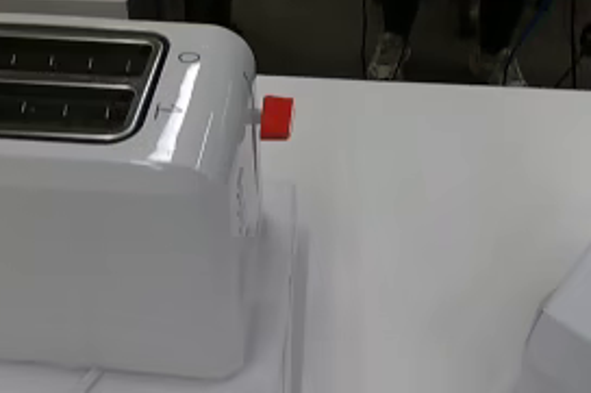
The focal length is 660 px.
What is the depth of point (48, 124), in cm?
36.2
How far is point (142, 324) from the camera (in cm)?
41.2
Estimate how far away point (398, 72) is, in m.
2.10
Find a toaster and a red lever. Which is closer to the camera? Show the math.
Toaster: pixel (77, 198), depth ≈ 35.1 cm
Red lever: pixel (279, 109), depth ≈ 42.3 cm
Depths: 35.1 < 42.3
Closer: toaster
